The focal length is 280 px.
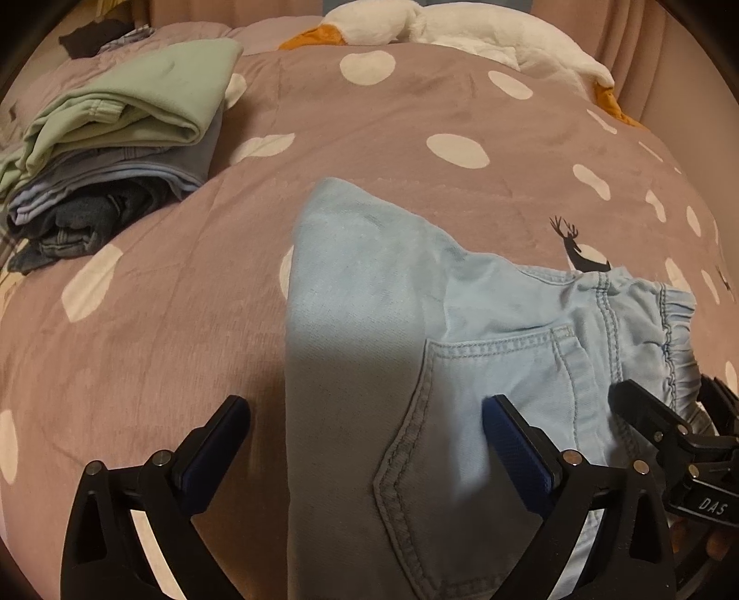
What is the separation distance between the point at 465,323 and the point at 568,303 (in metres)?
0.061

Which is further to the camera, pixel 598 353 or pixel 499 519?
pixel 598 353

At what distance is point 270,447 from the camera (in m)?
0.105

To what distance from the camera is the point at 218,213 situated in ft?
0.561

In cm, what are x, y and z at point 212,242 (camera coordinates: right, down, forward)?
(-10.1, -4.8, 15.9)

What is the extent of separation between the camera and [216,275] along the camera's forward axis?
5.77 inches

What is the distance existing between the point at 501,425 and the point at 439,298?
5.5 cm

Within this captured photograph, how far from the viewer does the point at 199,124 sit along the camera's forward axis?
0.435 feet

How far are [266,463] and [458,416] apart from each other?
0.079 m

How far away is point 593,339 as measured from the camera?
0.107m

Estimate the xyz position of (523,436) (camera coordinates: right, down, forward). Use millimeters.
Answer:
(49, 38, 76)

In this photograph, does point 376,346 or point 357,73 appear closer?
point 376,346

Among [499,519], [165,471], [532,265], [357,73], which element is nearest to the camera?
[165,471]

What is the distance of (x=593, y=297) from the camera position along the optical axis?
4.54 inches

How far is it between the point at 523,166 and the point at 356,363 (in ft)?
0.935

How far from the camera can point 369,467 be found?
69 millimetres

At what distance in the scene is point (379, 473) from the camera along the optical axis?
0.069 metres

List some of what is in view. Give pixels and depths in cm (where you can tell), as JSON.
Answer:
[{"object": "white plush goose", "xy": [439, 33]}, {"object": "mauve spotted bedspread", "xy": [138, 323], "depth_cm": 12.7}]
